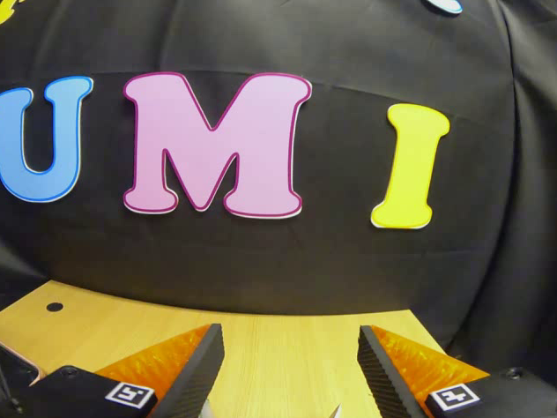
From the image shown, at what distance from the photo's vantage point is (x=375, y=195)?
56.7 centimetres

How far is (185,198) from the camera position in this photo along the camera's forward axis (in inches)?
21.42

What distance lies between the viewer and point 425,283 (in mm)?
651

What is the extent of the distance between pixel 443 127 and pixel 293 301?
582 millimetres

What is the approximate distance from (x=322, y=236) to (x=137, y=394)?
0.541m

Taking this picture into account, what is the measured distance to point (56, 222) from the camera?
54.1 centimetres

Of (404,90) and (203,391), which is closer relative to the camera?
(203,391)

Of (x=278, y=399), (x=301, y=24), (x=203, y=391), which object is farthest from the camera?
(x=301, y=24)

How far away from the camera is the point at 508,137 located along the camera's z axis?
557 mm

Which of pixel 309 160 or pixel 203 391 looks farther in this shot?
pixel 309 160

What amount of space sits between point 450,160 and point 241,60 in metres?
0.524

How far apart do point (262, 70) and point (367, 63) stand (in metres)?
0.221

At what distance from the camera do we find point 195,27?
447 mm

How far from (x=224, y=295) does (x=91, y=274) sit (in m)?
0.372

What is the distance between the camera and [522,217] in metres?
0.563

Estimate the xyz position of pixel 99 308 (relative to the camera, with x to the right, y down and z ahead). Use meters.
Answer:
(-0.487, 0.304, 0.606)

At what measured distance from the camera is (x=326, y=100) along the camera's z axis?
50.7 cm

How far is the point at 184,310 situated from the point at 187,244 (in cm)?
23.6

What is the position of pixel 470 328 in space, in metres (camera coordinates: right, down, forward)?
(0.623, 0.451, 0.689)

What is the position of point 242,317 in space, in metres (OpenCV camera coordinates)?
(-0.092, 0.310, 0.663)

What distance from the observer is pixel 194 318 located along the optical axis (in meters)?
0.636

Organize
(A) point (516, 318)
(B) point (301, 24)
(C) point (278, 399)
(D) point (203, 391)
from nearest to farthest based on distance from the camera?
(D) point (203, 391)
(C) point (278, 399)
(B) point (301, 24)
(A) point (516, 318)

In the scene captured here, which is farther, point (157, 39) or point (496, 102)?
point (496, 102)
